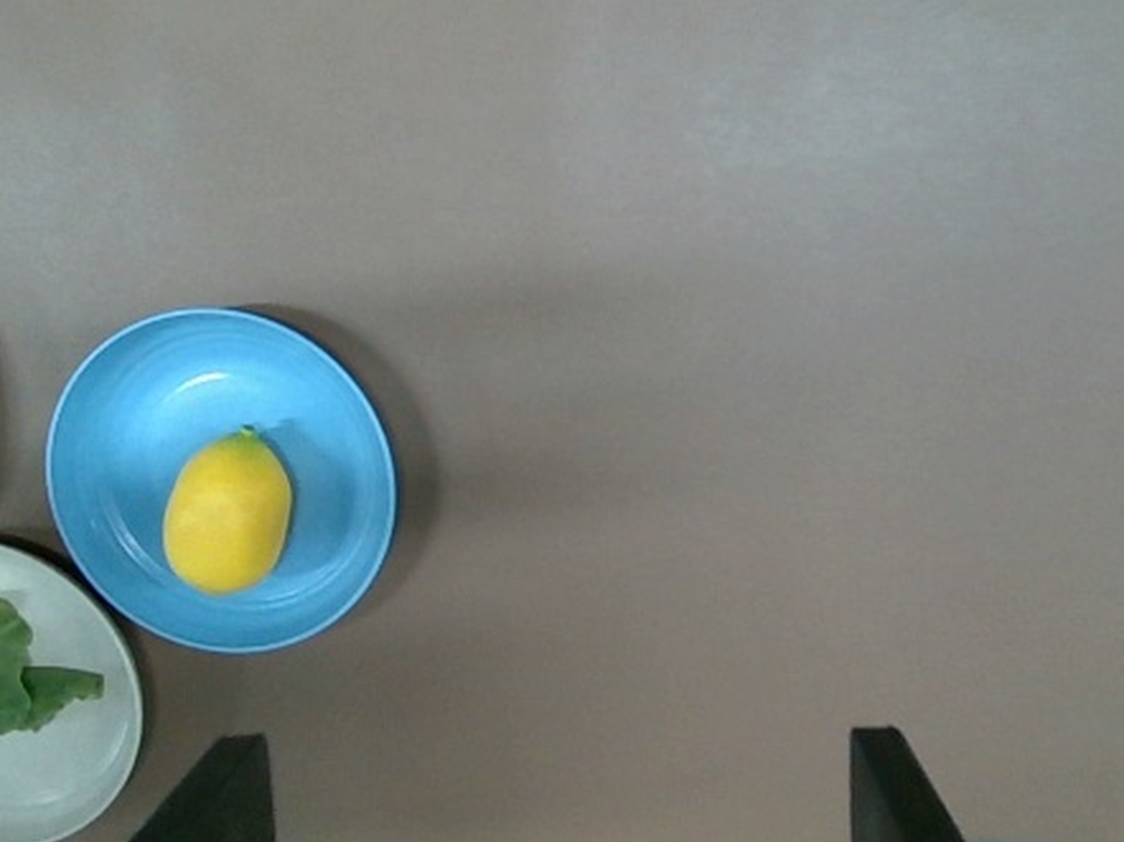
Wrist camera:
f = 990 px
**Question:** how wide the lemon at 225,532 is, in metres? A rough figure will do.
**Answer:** 0.06 m

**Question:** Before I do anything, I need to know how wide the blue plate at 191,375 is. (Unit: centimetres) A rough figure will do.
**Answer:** 19 cm

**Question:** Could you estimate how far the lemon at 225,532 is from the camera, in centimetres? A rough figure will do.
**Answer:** 50 cm

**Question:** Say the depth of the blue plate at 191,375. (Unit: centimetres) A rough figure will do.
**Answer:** 54 cm

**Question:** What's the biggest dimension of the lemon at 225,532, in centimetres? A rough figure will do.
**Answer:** 9 cm

